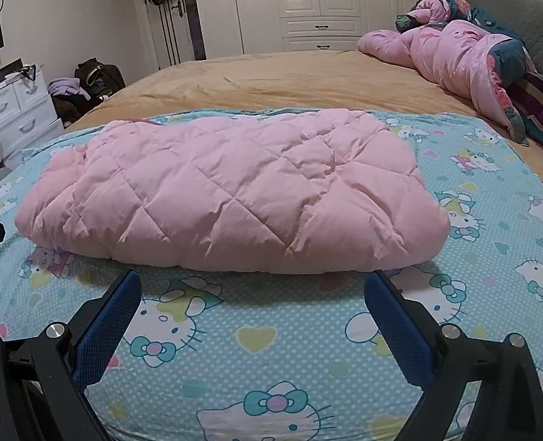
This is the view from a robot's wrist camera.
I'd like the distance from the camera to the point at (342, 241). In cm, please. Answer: Maybe 24.0 cm.
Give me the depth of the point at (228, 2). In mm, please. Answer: Depth: 2012 mm.
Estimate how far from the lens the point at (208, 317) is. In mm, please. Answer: The camera is 258 mm from the point at (208, 317).
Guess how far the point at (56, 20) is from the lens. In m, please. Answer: Close to 1.306 m.
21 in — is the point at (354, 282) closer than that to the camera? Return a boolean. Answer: True
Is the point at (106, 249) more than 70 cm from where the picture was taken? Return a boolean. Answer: False
